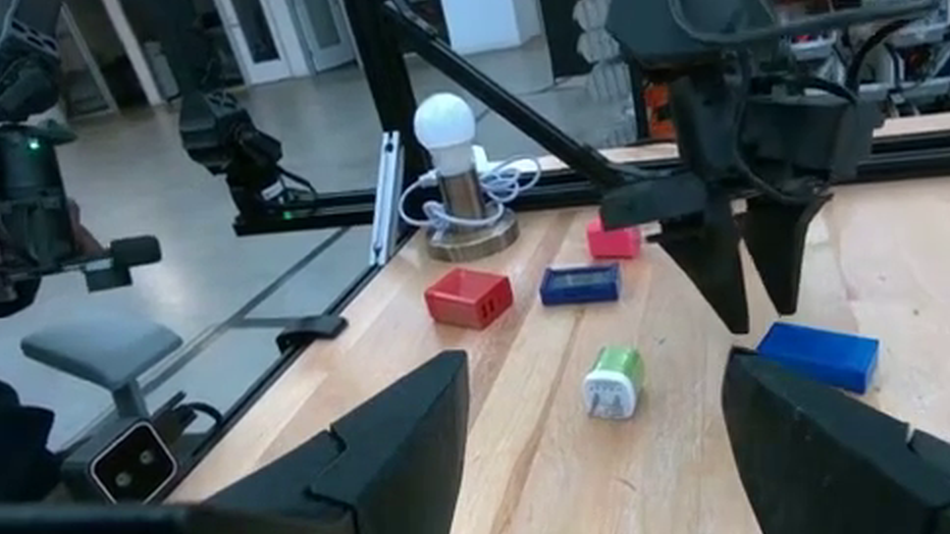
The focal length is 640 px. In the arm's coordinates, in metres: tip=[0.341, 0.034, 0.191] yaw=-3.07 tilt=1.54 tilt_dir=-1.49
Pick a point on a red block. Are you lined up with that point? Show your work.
Red block: pixel (472, 293)
Going straight down, the gripper lands: below the picture
Error right in the picture ≈ -0.087 m
Error up in the picture ≈ 0.362 m
Picture right, in the arm's axes = (cos(yaw), sin(yaw)) = (cos(-3.07), sin(-3.07)) = (-0.997, -0.072)
Picture up, in the arm's axes = (-sin(yaw), cos(yaw)) = (0.072, -0.997)
Move = error right × picture right + error up × picture up = -0.087 × (-0.997, -0.072) + 0.362 × (0.072, -0.997) = (0.113, -0.355) m
New position = tip + move = (0.341, 0.034) + (0.113, -0.355) = (0.454, -0.321) m
Length of the move = √(0.113² + (-0.355)²) = 0.373 m
Lined up (within 0.02 m)? 0.373 ≥ 0.02, so no
